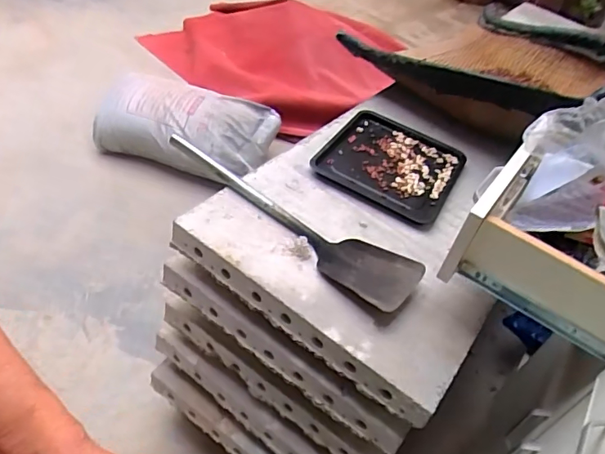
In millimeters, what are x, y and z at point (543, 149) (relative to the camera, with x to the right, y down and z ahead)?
(373, -121, 775)

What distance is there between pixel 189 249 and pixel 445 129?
690 millimetres

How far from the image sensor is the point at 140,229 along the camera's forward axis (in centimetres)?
170.8

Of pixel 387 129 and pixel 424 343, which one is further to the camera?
pixel 387 129

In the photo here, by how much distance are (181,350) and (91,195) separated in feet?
3.12

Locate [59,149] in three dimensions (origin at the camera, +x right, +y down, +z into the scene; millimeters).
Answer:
(-864, -274, 1778)

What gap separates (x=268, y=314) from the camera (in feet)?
2.50

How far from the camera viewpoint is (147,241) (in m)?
1.68

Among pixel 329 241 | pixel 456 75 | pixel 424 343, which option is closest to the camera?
pixel 424 343

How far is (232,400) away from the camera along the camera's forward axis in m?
0.94

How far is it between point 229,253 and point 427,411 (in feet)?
1.20

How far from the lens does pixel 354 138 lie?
1.07 metres

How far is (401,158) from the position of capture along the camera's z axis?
3.450ft

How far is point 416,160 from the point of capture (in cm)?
105.5

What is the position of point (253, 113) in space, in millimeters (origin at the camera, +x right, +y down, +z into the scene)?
(-179, -417, 1843)

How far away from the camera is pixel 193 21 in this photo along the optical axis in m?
2.34

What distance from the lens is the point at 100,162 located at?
177.6 centimetres

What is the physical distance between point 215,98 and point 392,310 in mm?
1363

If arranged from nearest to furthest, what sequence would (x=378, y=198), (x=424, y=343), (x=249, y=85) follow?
(x=424, y=343) < (x=378, y=198) < (x=249, y=85)

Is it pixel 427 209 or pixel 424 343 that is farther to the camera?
pixel 427 209

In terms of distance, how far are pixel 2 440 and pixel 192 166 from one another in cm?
157.4

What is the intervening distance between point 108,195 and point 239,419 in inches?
42.82

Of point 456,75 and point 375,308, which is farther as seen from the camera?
point 456,75
